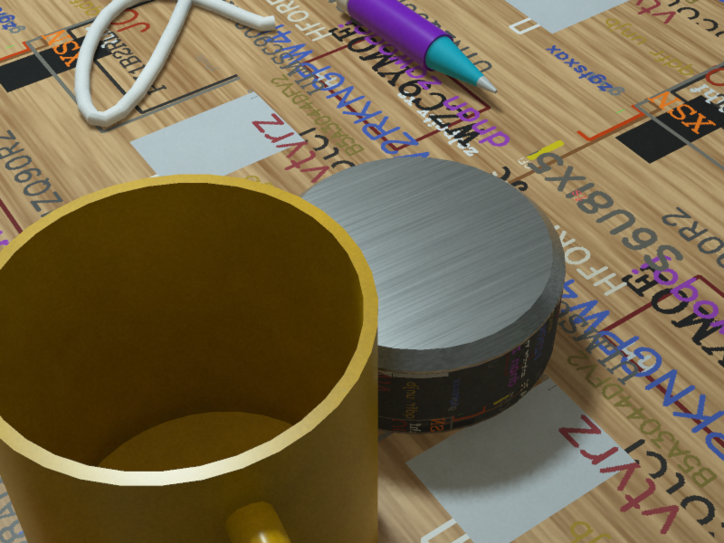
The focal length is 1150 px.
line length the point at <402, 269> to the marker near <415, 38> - 0.145 metres
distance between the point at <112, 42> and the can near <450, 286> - 0.211 metres
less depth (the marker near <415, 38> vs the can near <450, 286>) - the can
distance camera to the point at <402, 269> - 0.317 metres
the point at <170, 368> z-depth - 0.305 metres
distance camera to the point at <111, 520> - 0.214 metres
